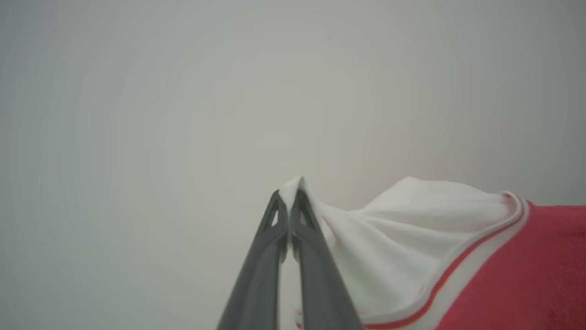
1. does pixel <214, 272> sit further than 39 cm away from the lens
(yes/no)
no
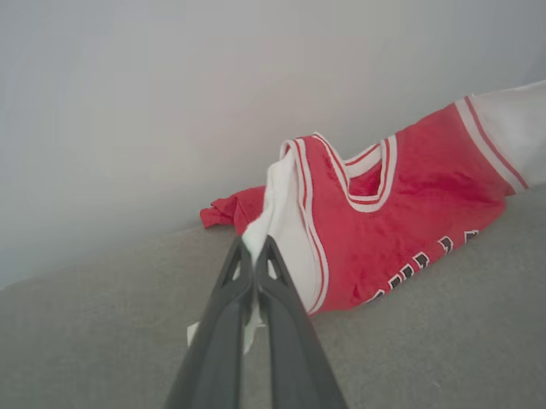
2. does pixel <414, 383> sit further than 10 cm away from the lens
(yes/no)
yes
